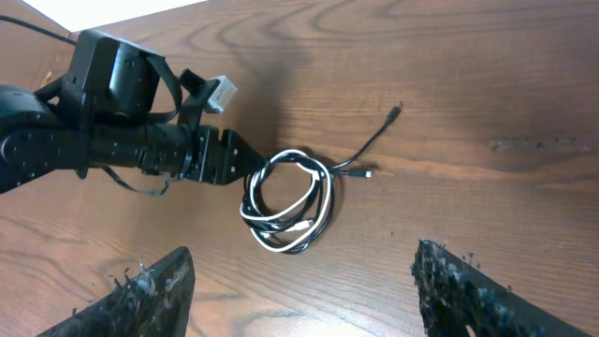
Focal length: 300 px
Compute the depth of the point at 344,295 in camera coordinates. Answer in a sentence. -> I'd say 13.7 inches.
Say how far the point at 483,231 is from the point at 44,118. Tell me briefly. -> Close to 16.1 inches.
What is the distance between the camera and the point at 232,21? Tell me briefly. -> About 23.0 inches.
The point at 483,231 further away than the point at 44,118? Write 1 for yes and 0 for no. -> 1
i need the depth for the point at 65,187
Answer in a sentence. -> The camera is 25.6 inches from the point at 65,187.
